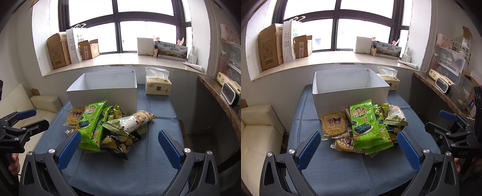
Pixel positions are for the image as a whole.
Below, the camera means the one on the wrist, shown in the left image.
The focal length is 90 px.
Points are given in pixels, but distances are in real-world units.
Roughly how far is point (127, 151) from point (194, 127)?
92.5 centimetres

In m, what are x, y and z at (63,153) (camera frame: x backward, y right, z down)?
(-0.066, -0.051, 0.045)

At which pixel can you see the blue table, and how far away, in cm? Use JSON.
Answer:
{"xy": [135, 165], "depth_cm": 21.4}

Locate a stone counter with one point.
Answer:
(221,97)

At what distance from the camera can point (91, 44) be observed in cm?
77.7

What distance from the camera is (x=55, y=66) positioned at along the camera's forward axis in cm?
80.3

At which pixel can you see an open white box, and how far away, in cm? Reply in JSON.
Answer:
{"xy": [104, 96], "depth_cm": 33.6}

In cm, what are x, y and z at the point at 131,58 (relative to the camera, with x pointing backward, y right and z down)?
(-66.0, 9.8, -35.7)

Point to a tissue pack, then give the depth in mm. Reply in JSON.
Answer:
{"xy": [158, 86], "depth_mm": 434}

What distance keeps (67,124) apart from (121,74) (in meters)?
0.357

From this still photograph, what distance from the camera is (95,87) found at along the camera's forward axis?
0.545 metres

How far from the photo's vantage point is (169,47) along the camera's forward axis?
615 millimetres

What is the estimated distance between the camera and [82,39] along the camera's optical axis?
2.616ft

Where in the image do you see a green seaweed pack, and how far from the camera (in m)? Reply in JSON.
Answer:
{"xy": [90, 119], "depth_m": 0.263}

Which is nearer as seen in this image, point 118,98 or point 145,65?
point 118,98

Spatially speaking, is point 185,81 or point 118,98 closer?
point 118,98

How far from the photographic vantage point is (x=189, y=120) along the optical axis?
0.680m

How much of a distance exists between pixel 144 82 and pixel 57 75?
725 millimetres

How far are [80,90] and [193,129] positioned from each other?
1.107 m

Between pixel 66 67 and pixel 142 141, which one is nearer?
pixel 142 141

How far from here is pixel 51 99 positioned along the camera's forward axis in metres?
0.779

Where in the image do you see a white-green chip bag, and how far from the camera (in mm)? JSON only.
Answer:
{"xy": [132, 122], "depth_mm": 233}

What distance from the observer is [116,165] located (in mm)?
222
